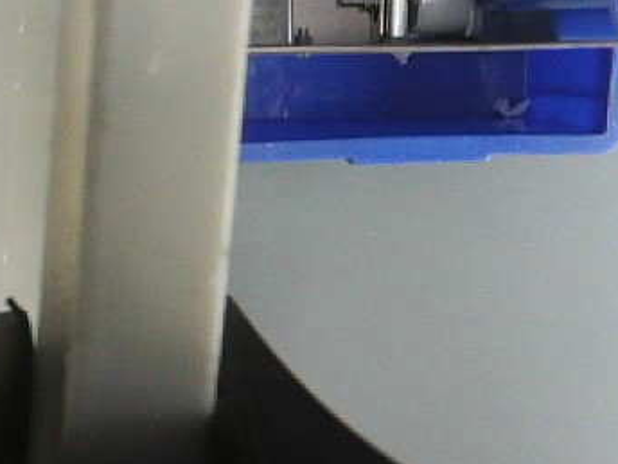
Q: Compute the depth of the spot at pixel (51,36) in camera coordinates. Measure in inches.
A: Roughly 11.5 inches from the viewpoint.
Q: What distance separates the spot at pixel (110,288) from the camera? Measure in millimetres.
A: I'd say 82 millimetres.
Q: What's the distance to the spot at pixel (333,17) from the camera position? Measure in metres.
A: Maybe 0.333 metres.
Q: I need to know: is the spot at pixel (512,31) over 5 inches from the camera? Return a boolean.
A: True
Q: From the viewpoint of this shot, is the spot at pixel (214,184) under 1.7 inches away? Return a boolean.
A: False
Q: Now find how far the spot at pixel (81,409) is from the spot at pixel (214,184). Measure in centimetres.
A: Roughly 2.5 centimetres in a straight line.
